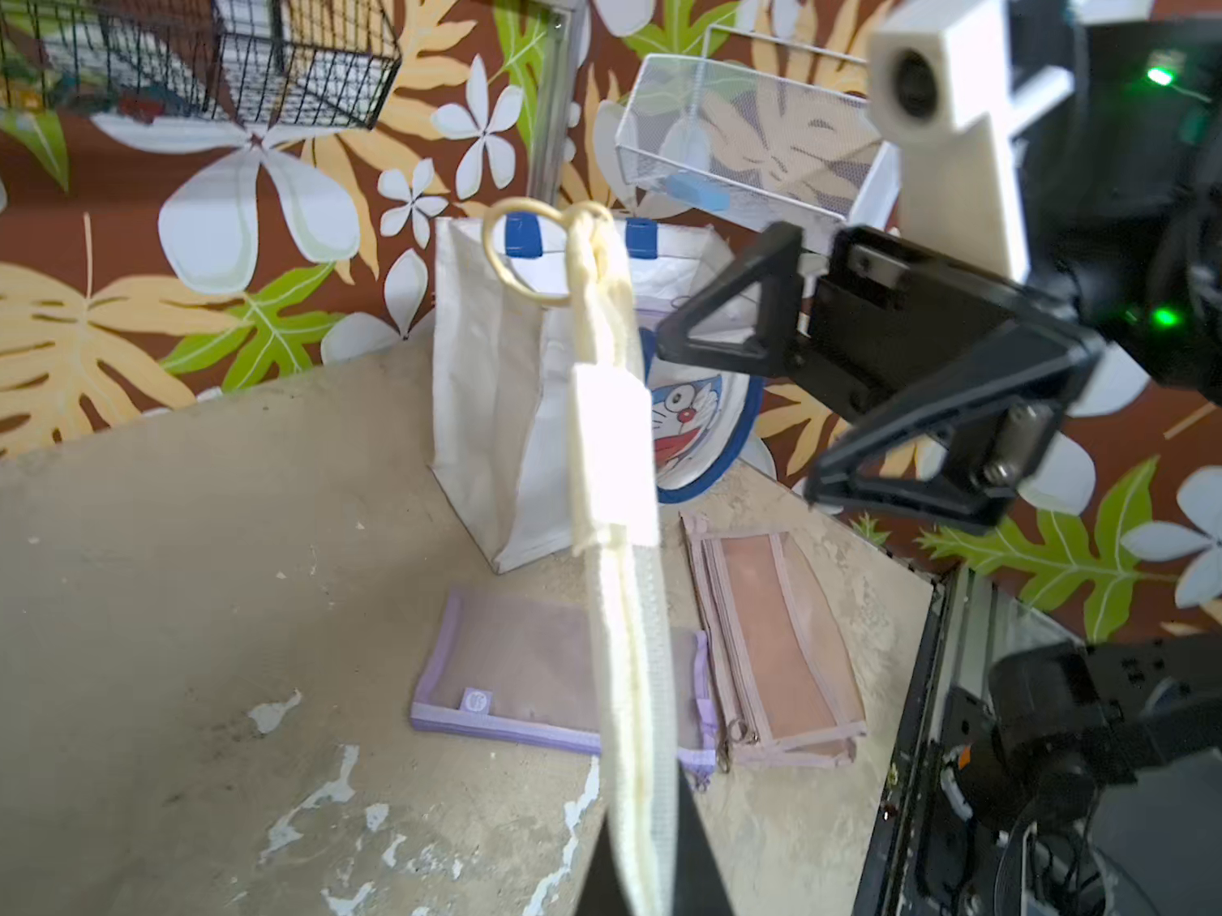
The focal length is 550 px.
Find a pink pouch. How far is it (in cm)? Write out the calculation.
Location: (776, 649)
Opposite edges: (752, 534), (805, 765)
Apparent size = sqrt((805 - 752)**2 + (765 - 534)**2) = 237 px
True size ~ 20.9 cm
Depth = focal length * true size / apparent size = 550 * 20.9 / 237 = 48.5 cm
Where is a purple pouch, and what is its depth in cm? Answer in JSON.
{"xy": [523, 665], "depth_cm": 43.1}
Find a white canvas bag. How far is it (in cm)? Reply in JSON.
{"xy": [496, 421], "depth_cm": 46.7}
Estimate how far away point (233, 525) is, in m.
0.450
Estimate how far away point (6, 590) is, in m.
0.367
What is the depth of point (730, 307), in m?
0.256
